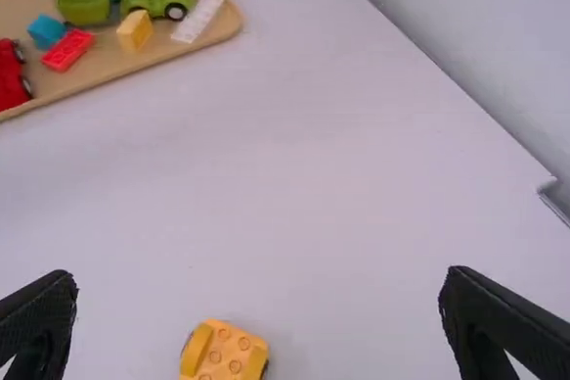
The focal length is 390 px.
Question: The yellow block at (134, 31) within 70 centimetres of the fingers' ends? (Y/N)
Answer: Y

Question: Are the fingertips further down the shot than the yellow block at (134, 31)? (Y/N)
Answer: Y

